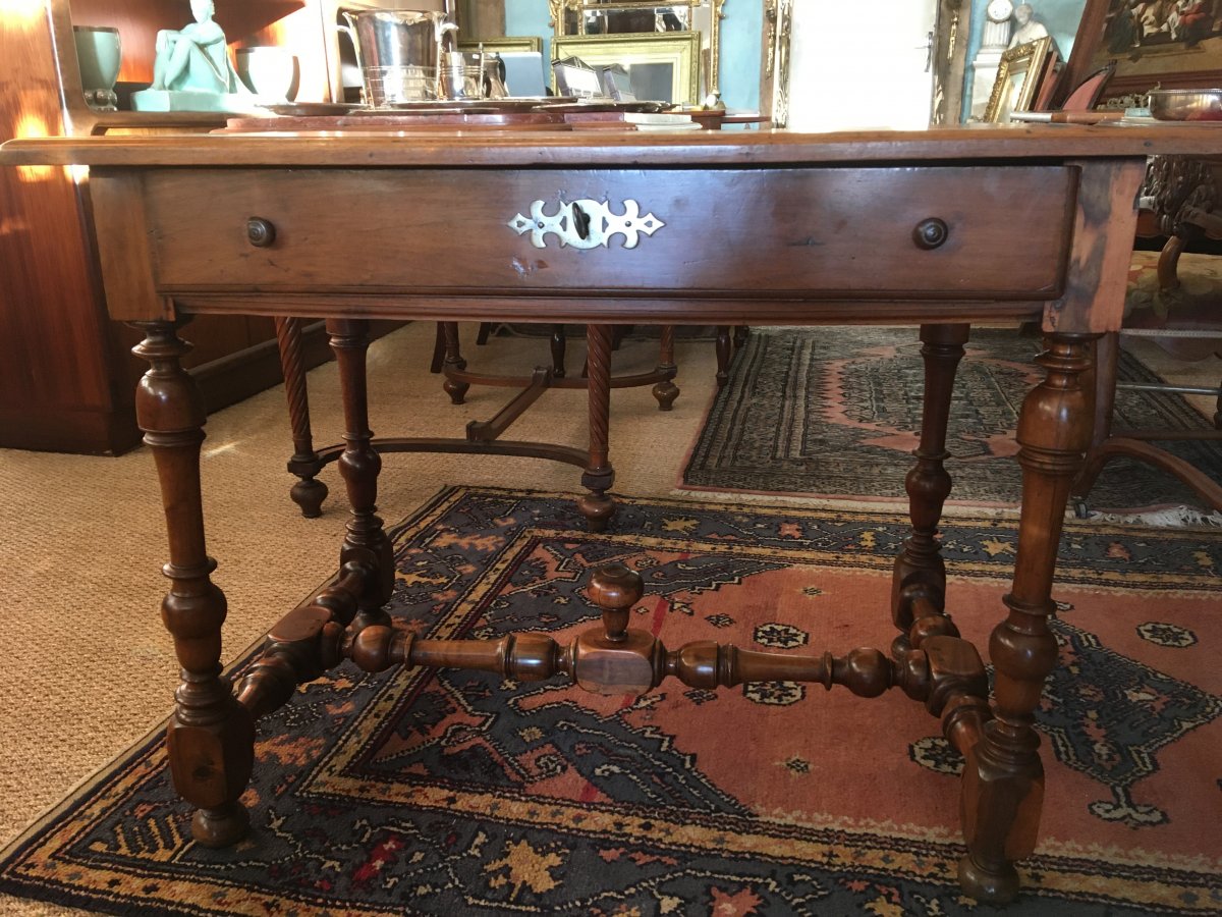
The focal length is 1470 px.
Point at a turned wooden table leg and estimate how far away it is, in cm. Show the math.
Position in the image: (1022, 632)
Endpoints: (989, 897), (1067, 334)
Apparent size = √((1067 - 989)² + (897 - 334)²) = 568 px
Physical size ≈ 61.8 cm
Distance from the camera = focal length · physical size / apparent size = 1470 · 61.8 / 568 = 159.9 cm
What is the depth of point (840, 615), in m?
2.296
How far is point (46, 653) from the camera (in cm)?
220.0
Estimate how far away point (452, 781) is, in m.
1.868
